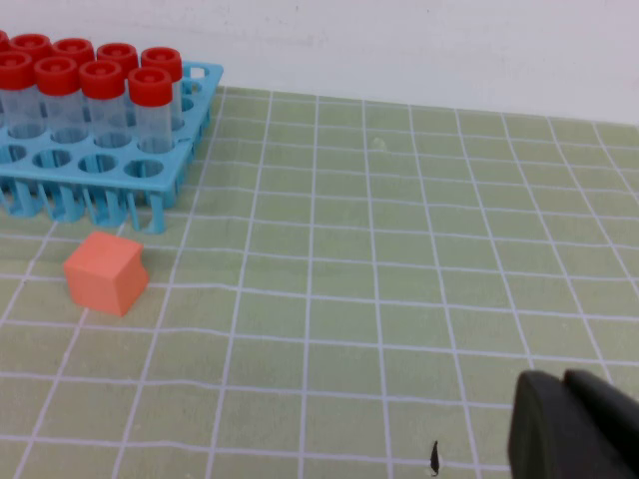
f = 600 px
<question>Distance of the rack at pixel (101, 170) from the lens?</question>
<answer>17.0 in</answer>
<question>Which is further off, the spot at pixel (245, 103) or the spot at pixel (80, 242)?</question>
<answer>The spot at pixel (245, 103)</answer>
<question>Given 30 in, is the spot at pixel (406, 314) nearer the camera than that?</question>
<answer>Yes</answer>
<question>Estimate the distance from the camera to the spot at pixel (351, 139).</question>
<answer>22.1 in</answer>
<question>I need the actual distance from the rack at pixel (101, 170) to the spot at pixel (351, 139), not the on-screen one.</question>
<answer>9.2 in</answer>
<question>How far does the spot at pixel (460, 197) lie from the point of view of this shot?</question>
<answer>20.0 in</answer>
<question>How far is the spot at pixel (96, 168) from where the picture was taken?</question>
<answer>16.7 in</answer>
